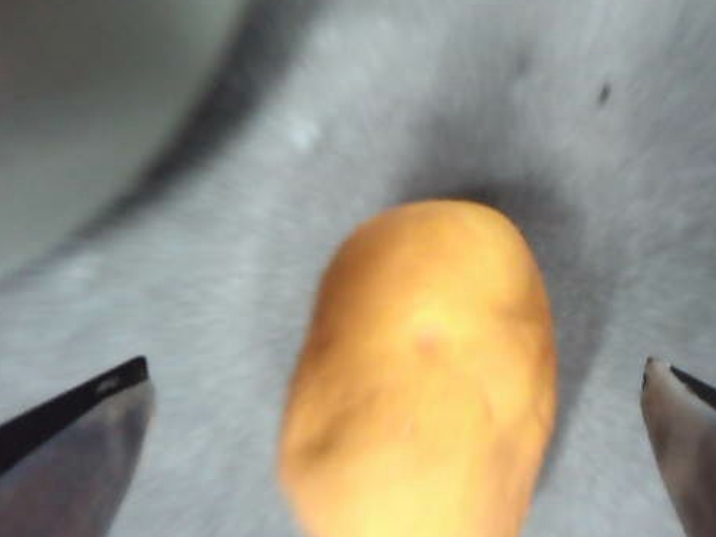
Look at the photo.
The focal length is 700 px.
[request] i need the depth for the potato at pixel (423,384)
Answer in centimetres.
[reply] 14.6 centimetres
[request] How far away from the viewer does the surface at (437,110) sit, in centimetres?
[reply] 20.6 centimetres
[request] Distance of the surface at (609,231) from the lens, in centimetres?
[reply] 19.4 centimetres
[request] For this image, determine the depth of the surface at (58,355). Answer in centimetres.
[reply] 22.7 centimetres
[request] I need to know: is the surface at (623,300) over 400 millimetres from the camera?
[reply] nope
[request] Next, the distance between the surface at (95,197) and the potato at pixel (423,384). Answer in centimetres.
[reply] 9.9 centimetres
